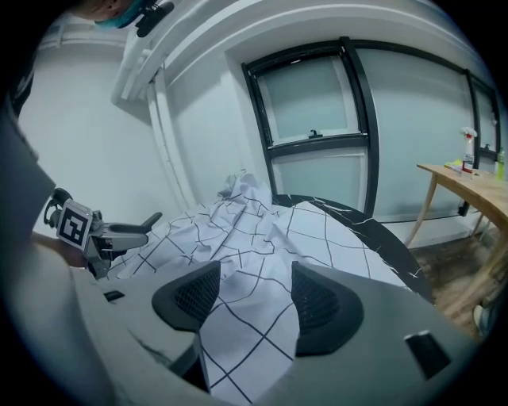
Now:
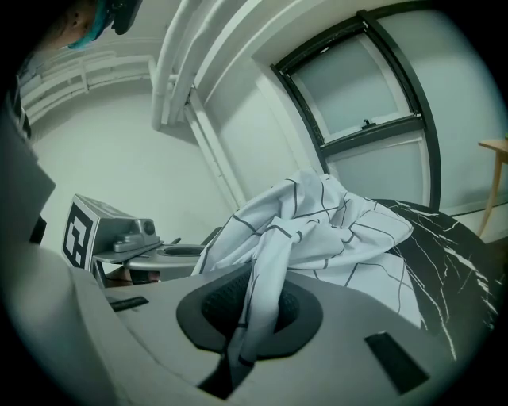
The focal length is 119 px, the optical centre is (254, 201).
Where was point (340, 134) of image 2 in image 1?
[289, 139]
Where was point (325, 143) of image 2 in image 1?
[273, 145]
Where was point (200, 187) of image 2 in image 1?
[146, 171]
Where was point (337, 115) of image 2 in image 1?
[289, 122]
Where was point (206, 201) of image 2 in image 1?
[151, 187]
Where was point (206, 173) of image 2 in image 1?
[155, 157]
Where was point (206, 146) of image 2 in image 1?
[159, 129]
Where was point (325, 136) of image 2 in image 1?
[274, 139]
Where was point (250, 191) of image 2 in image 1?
[196, 182]
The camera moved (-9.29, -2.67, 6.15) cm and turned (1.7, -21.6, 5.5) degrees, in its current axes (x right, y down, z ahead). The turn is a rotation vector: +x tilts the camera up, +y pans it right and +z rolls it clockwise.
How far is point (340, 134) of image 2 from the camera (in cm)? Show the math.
Match in image 1: (289, 139)
Lens distortion: too large to triangulate
Estimated depth ≈ 75.5 cm
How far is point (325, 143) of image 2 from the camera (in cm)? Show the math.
Match in image 1: (273, 145)
Lens distortion: too large to triangulate
Estimated depth ≈ 83.8 cm
